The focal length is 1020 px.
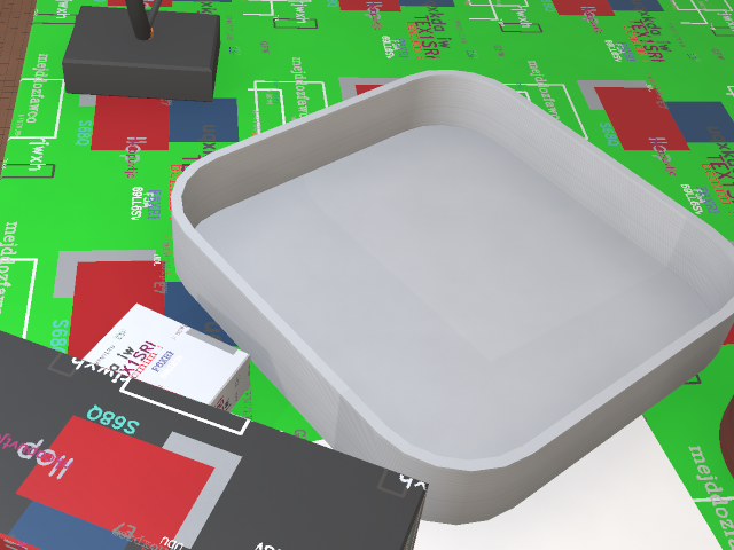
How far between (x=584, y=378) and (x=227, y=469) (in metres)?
0.34

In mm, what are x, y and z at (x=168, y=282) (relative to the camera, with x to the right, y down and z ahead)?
(-116, 4, 593)

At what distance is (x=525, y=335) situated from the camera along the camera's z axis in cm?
58.4

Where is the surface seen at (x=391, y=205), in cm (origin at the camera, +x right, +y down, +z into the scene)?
(1.6, -4.5, 65.5)

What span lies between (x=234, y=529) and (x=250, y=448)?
2.5 centimetres

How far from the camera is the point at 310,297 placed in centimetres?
58.9

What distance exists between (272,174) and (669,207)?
24.6cm

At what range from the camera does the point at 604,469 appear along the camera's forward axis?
1.723ft

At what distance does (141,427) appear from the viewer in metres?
0.27

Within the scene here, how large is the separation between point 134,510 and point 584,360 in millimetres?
369

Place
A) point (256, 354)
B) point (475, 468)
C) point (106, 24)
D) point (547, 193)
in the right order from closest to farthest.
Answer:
point (475, 468)
point (256, 354)
point (547, 193)
point (106, 24)

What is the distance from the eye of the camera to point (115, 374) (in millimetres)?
282

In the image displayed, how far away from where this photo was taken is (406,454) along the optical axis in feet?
1.53

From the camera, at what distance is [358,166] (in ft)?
2.23

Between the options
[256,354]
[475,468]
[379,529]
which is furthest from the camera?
[256,354]

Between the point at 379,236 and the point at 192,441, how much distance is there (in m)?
0.38

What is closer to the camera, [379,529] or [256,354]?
[379,529]

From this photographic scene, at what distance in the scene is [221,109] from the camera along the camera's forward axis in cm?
71.9

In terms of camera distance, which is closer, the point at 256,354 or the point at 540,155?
the point at 256,354

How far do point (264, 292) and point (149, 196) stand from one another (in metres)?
0.11

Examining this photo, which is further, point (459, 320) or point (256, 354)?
point (459, 320)

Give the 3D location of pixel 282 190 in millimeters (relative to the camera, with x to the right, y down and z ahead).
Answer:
(-54, -54, 655)

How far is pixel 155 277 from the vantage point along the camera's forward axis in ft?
1.95
